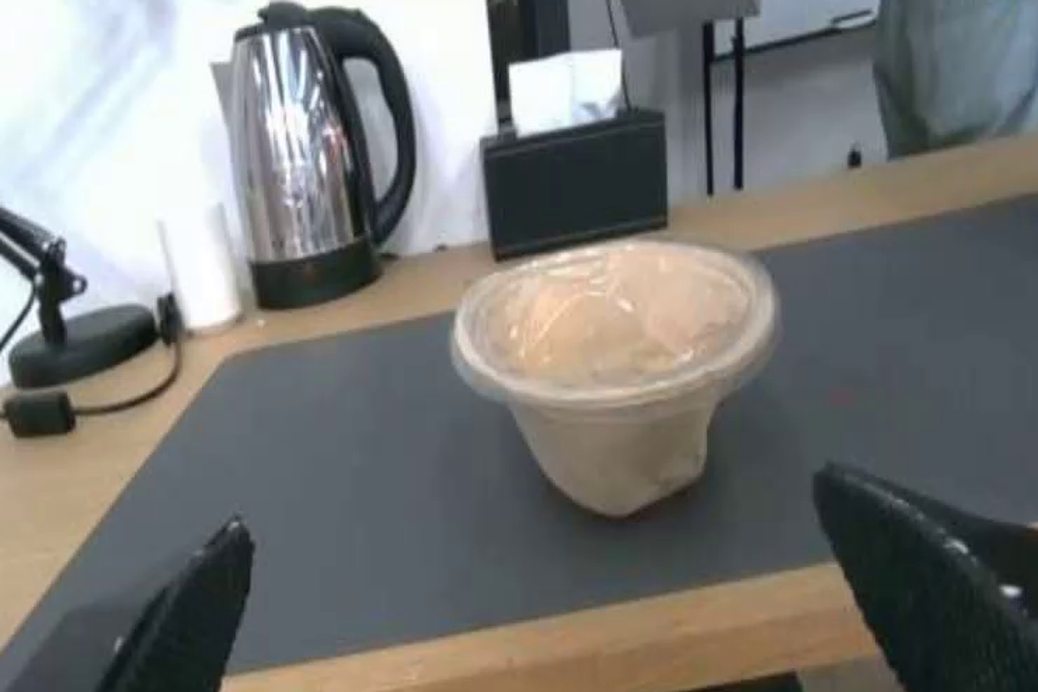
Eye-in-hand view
Estimate how far from the lens the bowl located at (613, 347) is.
[A] 0.649 meters
[B] 0.229 meters
[C] 0.386 meters

C

The steel kettle located at (314, 214) — how wide is it in reality?
[A] 0.124 meters
[B] 0.198 meters
[C] 0.078 meters
[D] 0.048 meters

B

